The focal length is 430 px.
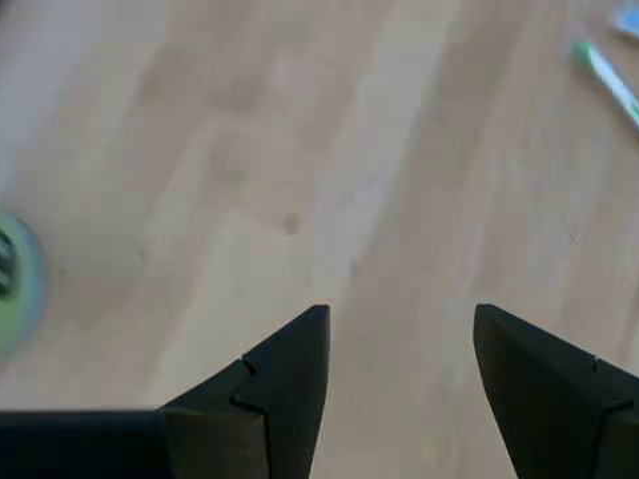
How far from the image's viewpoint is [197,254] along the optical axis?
0.935 ft

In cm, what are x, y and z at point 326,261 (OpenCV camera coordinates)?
(0.6, 1.4, 28.3)

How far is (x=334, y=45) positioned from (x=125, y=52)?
0.473 feet

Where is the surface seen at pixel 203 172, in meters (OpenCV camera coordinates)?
(-0.076, -0.045, 0.294)

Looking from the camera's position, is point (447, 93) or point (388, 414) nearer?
point (388, 414)

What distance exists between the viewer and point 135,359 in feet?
0.903

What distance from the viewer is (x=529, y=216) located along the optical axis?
0.284 meters

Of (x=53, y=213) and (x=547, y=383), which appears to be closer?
(x=547, y=383)

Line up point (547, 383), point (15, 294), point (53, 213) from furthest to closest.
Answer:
point (53, 213)
point (15, 294)
point (547, 383)

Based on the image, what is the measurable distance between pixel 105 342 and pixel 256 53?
21.5cm

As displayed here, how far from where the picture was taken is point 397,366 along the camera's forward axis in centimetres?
27.0

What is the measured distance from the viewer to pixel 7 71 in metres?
0.307

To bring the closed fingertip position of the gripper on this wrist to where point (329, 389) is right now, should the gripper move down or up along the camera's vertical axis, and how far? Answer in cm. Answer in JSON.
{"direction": "down", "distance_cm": 7.4}

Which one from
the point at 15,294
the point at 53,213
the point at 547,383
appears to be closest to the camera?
the point at 547,383

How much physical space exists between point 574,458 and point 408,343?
0.215m

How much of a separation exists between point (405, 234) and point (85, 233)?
0.676ft

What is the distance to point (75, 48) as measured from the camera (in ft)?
1.017

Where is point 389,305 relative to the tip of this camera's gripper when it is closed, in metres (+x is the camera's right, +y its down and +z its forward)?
(0.025, 0.023, 0.169)

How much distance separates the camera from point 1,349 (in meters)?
0.272

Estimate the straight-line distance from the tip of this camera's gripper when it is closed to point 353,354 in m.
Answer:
0.173

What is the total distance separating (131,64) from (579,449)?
13.19 inches

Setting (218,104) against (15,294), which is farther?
(218,104)

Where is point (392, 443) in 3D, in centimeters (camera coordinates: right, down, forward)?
(4.5, 12.7, 26.2)

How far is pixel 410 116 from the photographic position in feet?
0.978

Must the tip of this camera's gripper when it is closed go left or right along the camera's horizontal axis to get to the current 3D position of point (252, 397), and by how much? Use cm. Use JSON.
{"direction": "left", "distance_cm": 3.0}

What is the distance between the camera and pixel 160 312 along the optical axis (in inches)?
11.01

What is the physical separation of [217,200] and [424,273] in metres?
0.144
